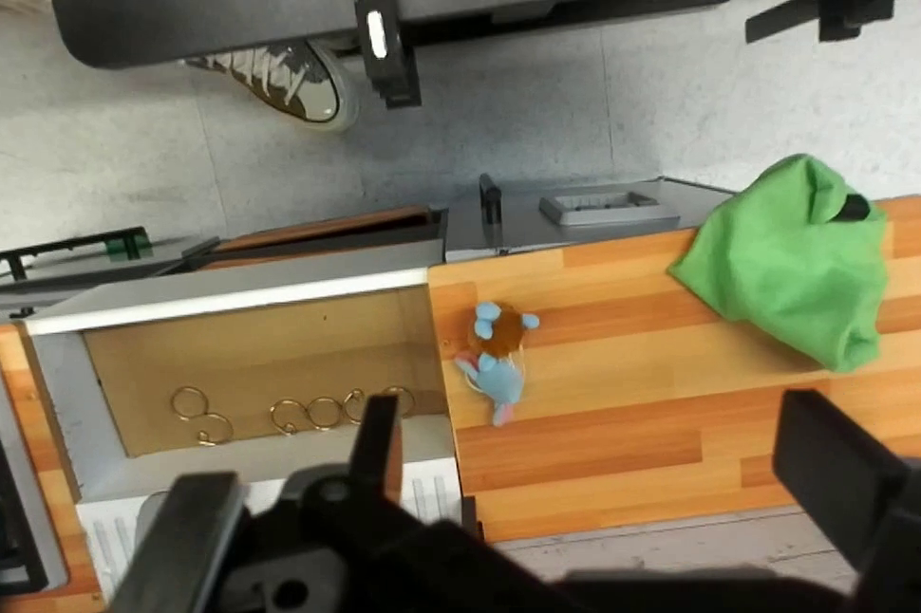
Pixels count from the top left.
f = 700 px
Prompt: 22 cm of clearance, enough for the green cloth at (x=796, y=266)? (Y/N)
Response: Y.

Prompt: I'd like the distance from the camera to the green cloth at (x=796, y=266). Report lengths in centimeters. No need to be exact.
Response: 49

